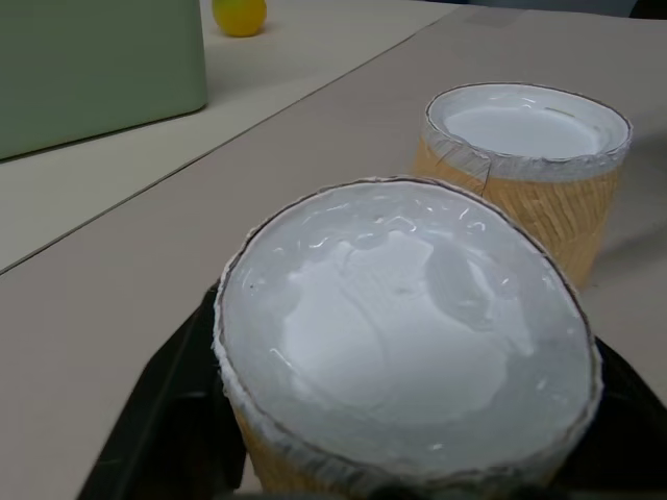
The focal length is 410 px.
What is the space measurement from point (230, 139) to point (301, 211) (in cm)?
23.7

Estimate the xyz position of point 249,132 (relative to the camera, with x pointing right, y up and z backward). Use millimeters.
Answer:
(-61, 86, -300)

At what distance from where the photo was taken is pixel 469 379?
0.194ft

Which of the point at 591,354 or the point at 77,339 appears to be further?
the point at 77,339

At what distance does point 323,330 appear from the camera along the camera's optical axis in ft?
0.21

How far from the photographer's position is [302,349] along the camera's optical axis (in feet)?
0.20

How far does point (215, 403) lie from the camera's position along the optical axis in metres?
0.06

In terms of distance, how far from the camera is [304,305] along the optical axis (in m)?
0.07

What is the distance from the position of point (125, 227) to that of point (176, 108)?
146mm

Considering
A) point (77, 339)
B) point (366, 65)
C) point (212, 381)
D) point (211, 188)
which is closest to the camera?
point (212, 381)

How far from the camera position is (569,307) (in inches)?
2.48

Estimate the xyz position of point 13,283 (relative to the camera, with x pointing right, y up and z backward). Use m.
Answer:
(-0.144, -0.015, -0.182)

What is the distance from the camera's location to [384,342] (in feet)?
0.20

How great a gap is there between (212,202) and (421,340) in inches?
7.47

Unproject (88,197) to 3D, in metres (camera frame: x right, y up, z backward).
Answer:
(-0.142, 0.031, -0.237)

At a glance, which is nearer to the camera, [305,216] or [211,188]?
[305,216]

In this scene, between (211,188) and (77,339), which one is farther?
(211,188)

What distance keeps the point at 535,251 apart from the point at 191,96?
316mm

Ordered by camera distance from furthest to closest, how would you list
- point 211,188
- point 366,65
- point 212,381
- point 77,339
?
1. point 366,65
2. point 211,188
3. point 77,339
4. point 212,381

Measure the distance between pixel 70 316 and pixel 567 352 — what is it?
17.7 centimetres

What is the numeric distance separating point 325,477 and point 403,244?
1.49 inches

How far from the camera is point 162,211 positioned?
0.22 metres

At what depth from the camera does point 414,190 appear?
7.5 centimetres
